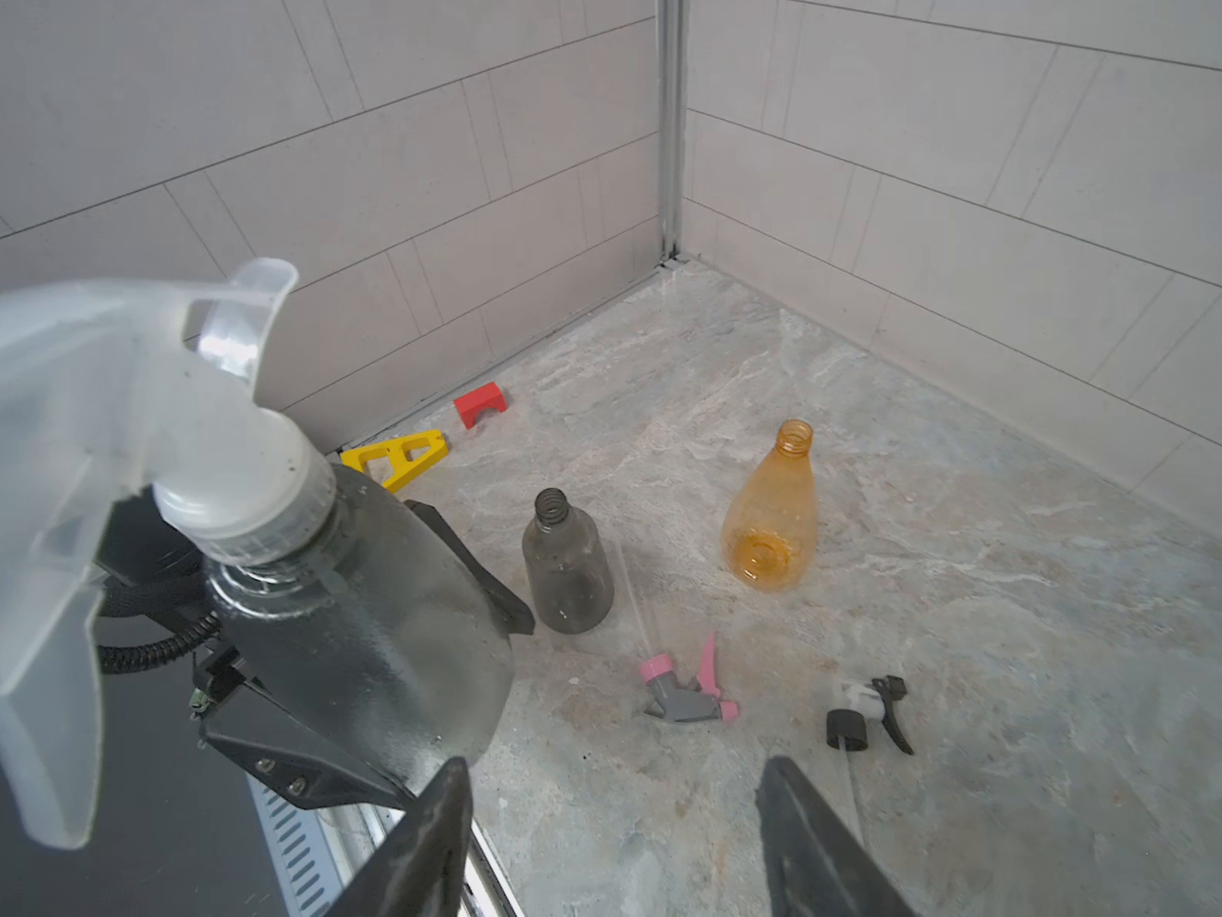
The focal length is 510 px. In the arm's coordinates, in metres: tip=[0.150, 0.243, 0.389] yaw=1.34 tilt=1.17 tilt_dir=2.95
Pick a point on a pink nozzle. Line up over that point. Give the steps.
Pink nozzle: pixel (685, 694)
Going straight down, the gripper lands at: (659, 916)
Error right in the image ≈ 0.030 m
Error up in the image ≈ 0.145 m
Image right, in the arm's axes = (cos(yaw), sin(yaw)) = (cos(1.34), sin(1.34)) = (0.229, 0.973)
Image up, in the arm's axes = (-sin(yaw), cos(yaw)) = (-0.973, 0.229)
Move = error right * image right + error up * image up = 0.030 * (0.229, 0.973) + 0.145 * (-0.973, 0.229) = (-0.134, 0.062) m
New position = tip + move = (0.150, 0.243) + (-0.134, 0.062) = (0.016, 0.305) m
Distance to move = sqrt((-0.134)^2 + 0.062^2) = 0.148 m
Lined up before moving (within 0.02 m)? 0.148 >= 0.02, so no
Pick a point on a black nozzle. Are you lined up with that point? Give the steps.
Black nozzle: pixel (867, 711)
Going straight down, the gripper lands at: (659, 916)
Error right in the image ≈ 0.184 m
Error up in the image ≈ 0.130 m
Image right, in the arm's axes = (cos(yaw), sin(yaw)) = (cos(1.34), sin(1.34)) = (0.229, 0.973)
Image up, in the arm's axes = (-sin(yaw), cos(yaw)) = (-0.973, 0.229)
Move = error right * image right + error up * image up = 0.184 * (0.229, 0.973) + 0.130 * (-0.973, 0.229) = (-0.084, 0.209) m
New position = tip + move = (0.150, 0.243) + (-0.084, 0.209) = (0.066, 0.452) m
Distance to move = sqrt((-0.084)^2 + 0.209^2) = 0.225 m
Lined up (within 0.02 m)? 0.225 >= 0.02, so no
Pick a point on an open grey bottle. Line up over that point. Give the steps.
Open grey bottle: pixel (565, 563)
Going straight down, the gripper lands at: (659, 916)
Error right in the image ≈ -0.069 m
Error up in the image ≈ 0.217 m
Image right, in the arm's axes = (cos(yaw), sin(yaw)) = (cos(1.34), sin(1.34)) = (0.229, 0.973)
Image up, in the arm's axes = (-sin(yaw), cos(yaw)) = (-0.973, 0.229)
Move = error right * image right + error up * image up = -0.069 * (0.229, 0.973) + 0.217 * (-0.973, 0.229) = (-0.227, -0.017) m
New position = tip + move = (0.150, 0.243) + (-0.227, -0.017) = (-0.077, 0.226) m
Distance to move = sqrt((-0.227)^2 + (-0.017)^2) = 0.228 m
Lined up before moving (within 0.02 m)? 0.228 >= 0.02, so no
